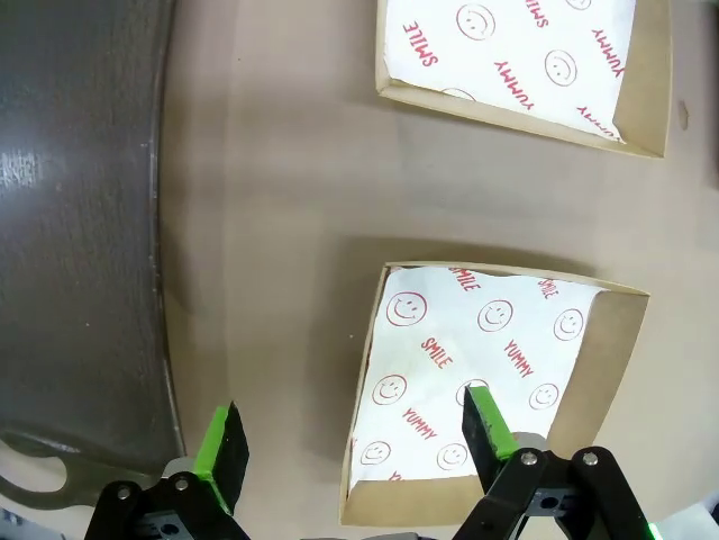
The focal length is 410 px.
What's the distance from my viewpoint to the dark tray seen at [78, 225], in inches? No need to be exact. 6 in
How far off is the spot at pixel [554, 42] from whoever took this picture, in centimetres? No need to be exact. 15 cm
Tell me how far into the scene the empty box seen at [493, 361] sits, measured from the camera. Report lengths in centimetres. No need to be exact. 19 cm
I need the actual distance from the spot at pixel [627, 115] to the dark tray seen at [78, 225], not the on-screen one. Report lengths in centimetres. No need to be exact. 26 cm
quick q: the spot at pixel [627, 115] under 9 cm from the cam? No
